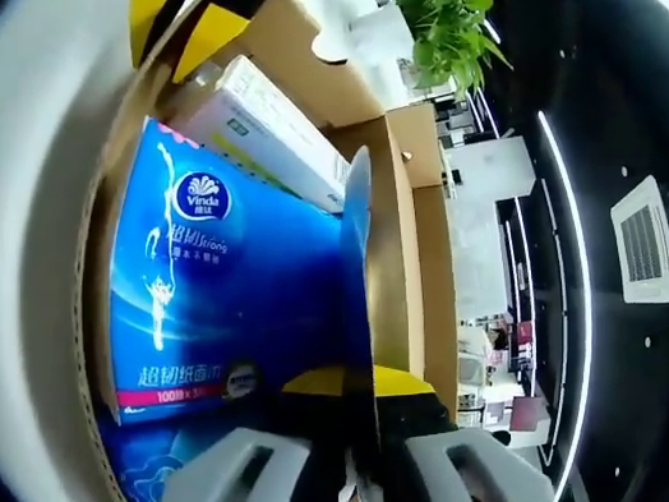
Q1. Depth of pixel [383, 388] from the viewer (cm)?
A1. About 8.4 cm from the camera.

Q2. Tell which is farther away: pixel [543, 354] or pixel [469, 77].
A2. I think pixel [543, 354].

Q3. Roughly how far is pixel [164, 77] from pixel [536, 238] in the actual scene (cm)?
A3. Around 545.7 cm.

Q4. Estimate depth: pixel [451, 334]. Give it in cm.
A4. Pixel [451, 334] sits about 27.6 cm away.

Q5. Which one is farther, camera-wise: pixel [244, 327] or pixel [536, 238]?
A5. The farther one is pixel [536, 238].

Q6. If I'm looking through this camera, how far away is pixel [164, 77] (cm)?
A6. It's 11.5 cm away.

